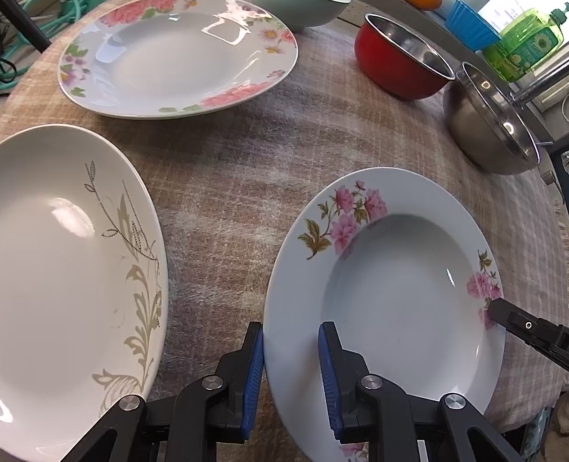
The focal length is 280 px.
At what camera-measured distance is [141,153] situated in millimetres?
150

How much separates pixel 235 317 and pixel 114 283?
0.067 metres

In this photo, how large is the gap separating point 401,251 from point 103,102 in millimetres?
211

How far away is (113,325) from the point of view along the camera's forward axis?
11.2cm

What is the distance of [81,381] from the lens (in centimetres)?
9.7

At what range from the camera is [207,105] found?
0.140 metres

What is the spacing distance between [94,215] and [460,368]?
260 millimetres

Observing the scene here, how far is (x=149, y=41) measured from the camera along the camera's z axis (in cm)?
18.3

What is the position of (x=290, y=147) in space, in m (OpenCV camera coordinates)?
(0.004, -0.058, 0.185)

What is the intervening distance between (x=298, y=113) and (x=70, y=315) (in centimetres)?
19.8

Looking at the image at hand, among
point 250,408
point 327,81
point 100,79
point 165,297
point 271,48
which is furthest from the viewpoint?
point 327,81

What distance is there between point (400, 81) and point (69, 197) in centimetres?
27.8

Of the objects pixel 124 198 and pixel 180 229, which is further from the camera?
pixel 180 229

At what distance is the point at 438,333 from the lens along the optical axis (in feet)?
0.540

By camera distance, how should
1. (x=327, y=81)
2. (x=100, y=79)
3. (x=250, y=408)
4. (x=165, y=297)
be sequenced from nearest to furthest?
(x=250, y=408) < (x=165, y=297) < (x=100, y=79) < (x=327, y=81)

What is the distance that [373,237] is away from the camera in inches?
6.23

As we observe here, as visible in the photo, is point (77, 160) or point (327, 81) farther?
point (327, 81)

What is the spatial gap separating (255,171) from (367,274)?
0.093 metres

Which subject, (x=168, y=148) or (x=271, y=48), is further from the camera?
(x=271, y=48)

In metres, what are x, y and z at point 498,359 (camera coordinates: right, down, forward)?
(0.172, 0.098, 0.153)

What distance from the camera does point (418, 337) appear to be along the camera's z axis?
6.26 inches

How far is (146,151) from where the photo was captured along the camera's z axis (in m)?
0.152

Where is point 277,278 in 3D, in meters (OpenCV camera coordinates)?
(-0.003, 0.021, 0.121)
